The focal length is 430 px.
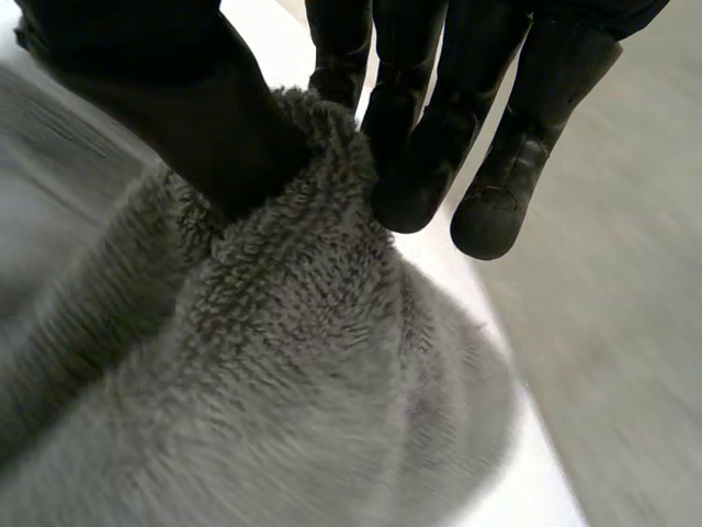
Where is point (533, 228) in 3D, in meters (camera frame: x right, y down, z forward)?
(0.292, -0.049, 0.676)

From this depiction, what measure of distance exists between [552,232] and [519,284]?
9.4 centimetres

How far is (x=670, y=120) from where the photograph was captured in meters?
0.590

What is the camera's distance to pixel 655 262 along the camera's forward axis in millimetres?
559

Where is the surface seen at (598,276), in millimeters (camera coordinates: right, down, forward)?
(351, 23, 599)

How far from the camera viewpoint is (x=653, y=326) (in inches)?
21.38

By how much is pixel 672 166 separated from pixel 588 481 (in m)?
0.428

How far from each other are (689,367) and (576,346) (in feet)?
0.406

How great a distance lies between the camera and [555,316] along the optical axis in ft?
2.039

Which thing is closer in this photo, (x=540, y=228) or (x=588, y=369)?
(x=588, y=369)

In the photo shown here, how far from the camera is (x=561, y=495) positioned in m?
0.512

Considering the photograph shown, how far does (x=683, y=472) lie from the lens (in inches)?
19.23

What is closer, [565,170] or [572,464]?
[572,464]

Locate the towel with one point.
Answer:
[296,417]

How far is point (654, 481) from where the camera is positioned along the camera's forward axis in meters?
0.503

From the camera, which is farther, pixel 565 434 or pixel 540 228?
pixel 540 228

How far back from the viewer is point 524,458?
1.587 feet

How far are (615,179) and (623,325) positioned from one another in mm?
210
